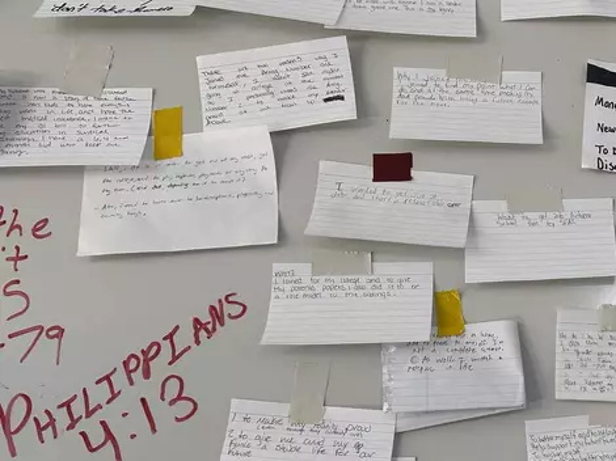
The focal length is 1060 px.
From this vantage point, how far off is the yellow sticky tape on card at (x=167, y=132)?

0.822 m

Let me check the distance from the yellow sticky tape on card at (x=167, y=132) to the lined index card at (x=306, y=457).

0.271 m

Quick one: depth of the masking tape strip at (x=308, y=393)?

0.799 m

